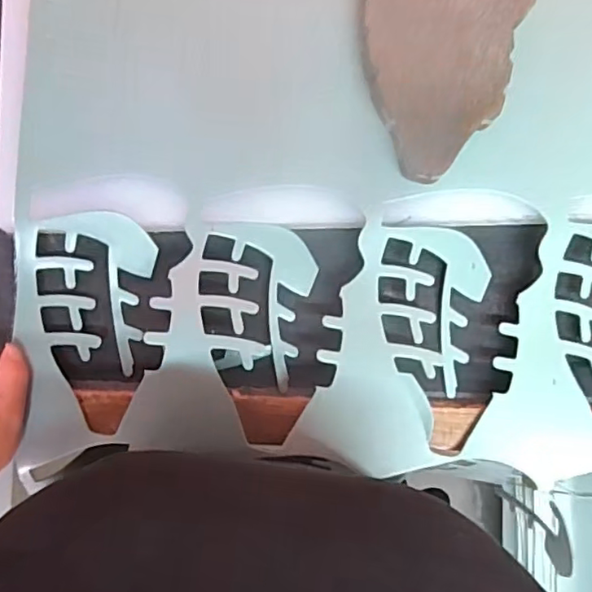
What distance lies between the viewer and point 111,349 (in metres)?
0.435

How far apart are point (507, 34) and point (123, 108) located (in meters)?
0.286

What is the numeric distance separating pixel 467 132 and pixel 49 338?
1.103 feet

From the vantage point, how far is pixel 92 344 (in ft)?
1.370

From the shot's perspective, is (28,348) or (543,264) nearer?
(28,348)

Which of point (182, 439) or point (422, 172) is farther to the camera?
point (422, 172)

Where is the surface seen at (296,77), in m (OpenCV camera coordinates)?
(-0.001, -0.166, 0.462)

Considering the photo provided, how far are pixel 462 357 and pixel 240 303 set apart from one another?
0.571ft

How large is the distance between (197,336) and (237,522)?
6.97 inches

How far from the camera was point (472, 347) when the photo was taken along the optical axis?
459 millimetres

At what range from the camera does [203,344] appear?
15.66 inches

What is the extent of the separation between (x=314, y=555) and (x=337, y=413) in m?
0.181

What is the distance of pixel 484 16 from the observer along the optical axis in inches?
17.66

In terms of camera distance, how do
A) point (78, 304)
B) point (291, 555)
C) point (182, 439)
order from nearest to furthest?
1. point (291, 555)
2. point (182, 439)
3. point (78, 304)

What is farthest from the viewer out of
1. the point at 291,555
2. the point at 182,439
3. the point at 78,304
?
the point at 78,304

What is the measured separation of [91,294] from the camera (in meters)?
0.440

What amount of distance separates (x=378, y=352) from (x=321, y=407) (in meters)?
0.058

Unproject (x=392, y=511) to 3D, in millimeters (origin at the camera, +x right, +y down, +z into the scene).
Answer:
(42, 96, 264)

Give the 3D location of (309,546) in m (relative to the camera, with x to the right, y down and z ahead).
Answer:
(0.005, 0.101, 0.235)

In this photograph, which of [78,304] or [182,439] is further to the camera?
[78,304]

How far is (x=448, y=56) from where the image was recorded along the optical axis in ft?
1.444

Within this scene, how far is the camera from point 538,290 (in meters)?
0.457

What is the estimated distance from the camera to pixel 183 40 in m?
0.453
